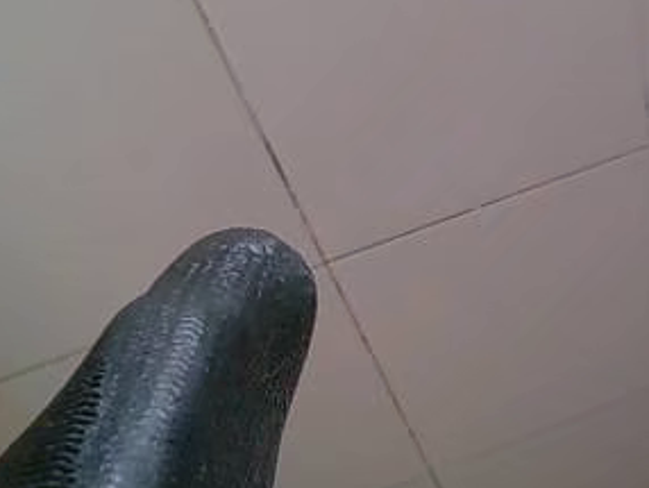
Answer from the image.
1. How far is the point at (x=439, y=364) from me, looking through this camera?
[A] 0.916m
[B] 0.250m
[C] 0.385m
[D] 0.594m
D
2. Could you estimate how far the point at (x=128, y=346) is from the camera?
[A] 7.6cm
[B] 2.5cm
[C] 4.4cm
A
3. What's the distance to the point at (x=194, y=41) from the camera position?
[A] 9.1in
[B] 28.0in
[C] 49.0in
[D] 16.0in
D
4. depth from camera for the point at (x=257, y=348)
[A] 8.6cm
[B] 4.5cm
A
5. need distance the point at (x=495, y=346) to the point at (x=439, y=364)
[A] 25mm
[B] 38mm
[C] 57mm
B
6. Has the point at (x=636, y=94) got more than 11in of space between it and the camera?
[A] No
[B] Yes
B
